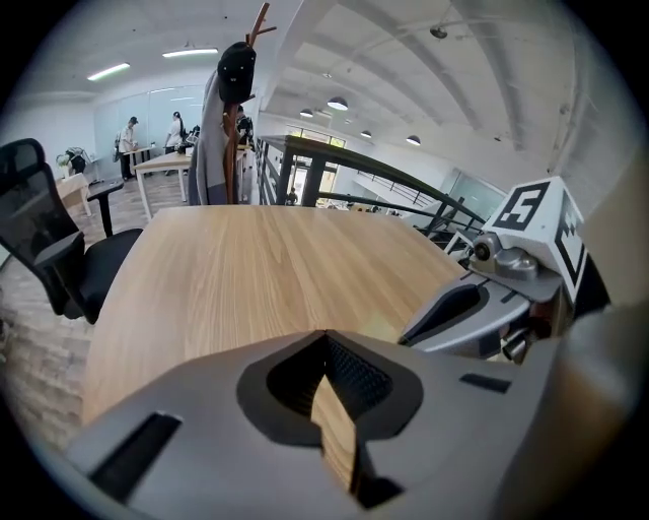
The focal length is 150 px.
The dark railing located at 384,193 and the surface at 193,272 sit about 650.6 centimetres from each other.
Comparing how far the cup located at 382,326 and the dark railing located at 384,193 are from the camera, the nearer is the cup.
The distance from the camera to the surface at 203,231 is 34.9 centimetres.
The camera is separated from the surface at 407,243 by 60.6 centimetres.
As far as I can tell, the surface at 440,137 is 372.7 centimetres from the camera.
The distance from the camera to the surface at 379,280 is 37.2 centimetres.
